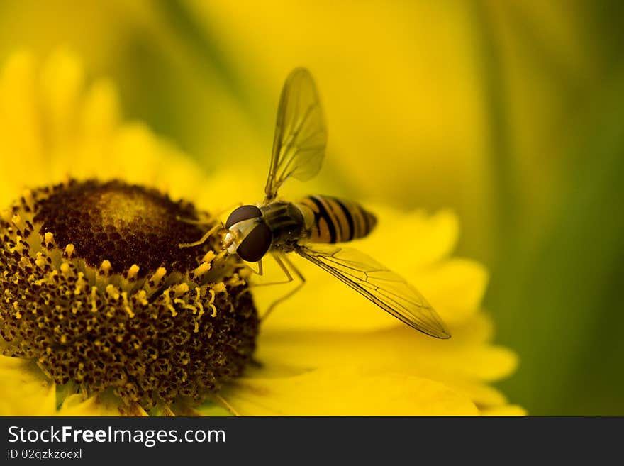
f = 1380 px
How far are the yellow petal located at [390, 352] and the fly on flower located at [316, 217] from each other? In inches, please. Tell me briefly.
0.3 inches or so.
